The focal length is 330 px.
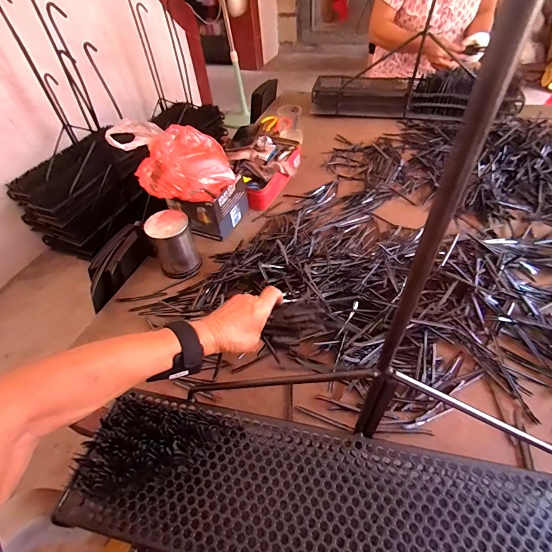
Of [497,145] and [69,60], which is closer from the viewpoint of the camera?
[497,145]

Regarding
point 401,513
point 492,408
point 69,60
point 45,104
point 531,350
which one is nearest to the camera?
point 401,513

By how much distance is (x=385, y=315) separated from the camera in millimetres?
526

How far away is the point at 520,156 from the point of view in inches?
31.39

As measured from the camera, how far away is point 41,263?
1489 millimetres

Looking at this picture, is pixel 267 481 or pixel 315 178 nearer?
pixel 267 481

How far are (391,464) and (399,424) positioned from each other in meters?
0.113

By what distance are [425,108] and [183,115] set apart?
50.54 inches

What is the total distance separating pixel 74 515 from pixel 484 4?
177.3cm

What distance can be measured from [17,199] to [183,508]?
149.4cm

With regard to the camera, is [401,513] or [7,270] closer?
[401,513]

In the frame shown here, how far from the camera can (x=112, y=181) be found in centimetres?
140.1

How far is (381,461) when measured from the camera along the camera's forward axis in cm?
35.1

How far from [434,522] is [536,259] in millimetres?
547

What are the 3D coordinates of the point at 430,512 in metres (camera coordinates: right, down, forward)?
(0.150, 0.229, 0.318)

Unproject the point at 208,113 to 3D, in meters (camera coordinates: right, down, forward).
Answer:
(-0.389, -0.944, 1.901)

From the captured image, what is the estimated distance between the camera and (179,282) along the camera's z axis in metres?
0.660

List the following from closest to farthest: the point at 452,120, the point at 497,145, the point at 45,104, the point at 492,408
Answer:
the point at 492,408 < the point at 497,145 < the point at 452,120 < the point at 45,104

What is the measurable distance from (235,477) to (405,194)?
2.307ft

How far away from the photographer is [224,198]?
2.267 ft

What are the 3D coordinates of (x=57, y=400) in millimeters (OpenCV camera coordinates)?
(-180, 102, 270)

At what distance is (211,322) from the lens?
15.98 inches

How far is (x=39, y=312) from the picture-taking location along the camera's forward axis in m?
1.303
